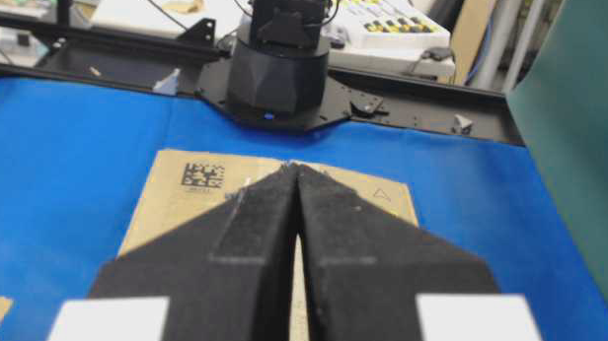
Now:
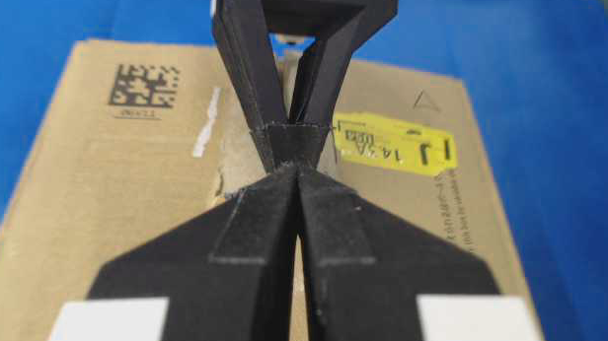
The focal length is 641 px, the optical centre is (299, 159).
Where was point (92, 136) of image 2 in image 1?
[172, 201]
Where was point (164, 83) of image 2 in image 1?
[215, 174]
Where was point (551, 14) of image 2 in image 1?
[489, 158]
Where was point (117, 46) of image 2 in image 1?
[185, 153]
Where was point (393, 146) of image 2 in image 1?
hidden
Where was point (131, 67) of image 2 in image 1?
[194, 165]
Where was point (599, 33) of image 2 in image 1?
[526, 172]
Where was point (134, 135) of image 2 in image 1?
[198, 201]
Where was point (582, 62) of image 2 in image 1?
[511, 192]
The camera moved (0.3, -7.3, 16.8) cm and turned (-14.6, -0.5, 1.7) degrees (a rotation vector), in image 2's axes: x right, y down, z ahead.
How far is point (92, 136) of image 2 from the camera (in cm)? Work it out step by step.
Same point in image 1: (172, 201)
Lens distortion: small
Corrected for the turn = (172, 201) rotated by (14.6, 0.5, -1.7) degrees = (175, 40)
Parallax in y = 40 - 136 = -96 px
Pixels from centre = 40 - 159 = -119 px
Depth = (focal length · move down - pixels from centre · move ahead) / parallax = (641 · (-7.3) - (-119) · 16.8) / (-96) = (-4679.3 - (-1999.2)) / (-96) = -2680.1 / (-96) = 27.9 cm
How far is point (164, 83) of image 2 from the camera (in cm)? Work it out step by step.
Same point in image 1: (215, 174)
Lens distortion: small
Corrected for the turn = (215, 174) rotated by (14.6, 0.5, -1.7) degrees = (217, 11)
Parallax in y = 11 - 83 = -72 px
Pixels from centre = 11 - 159 = -148 px
Depth = (focal length · move down - pixels from centre · move ahead) / parallax = (641 · (-7.3) - (-148) · 16.8) / (-72) = (-4679.3 - (-2486.4)) / (-72) = -2192.9 / (-72) = 30.5 cm
